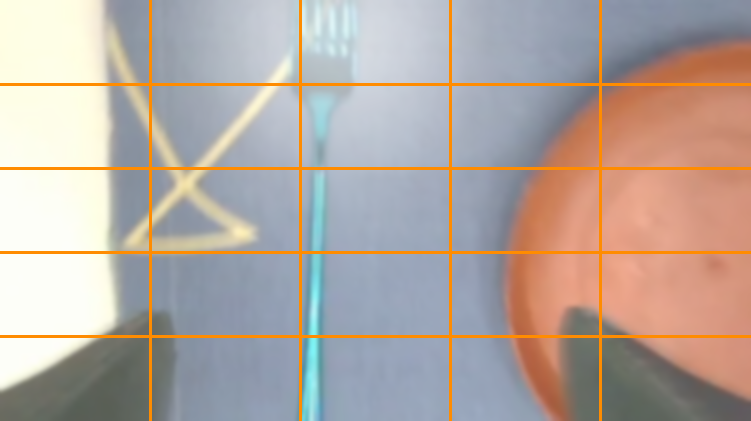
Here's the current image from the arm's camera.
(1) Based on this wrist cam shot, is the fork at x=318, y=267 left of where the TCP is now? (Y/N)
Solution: Y
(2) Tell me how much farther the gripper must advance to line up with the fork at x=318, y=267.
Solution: Something like 10.4 cm.
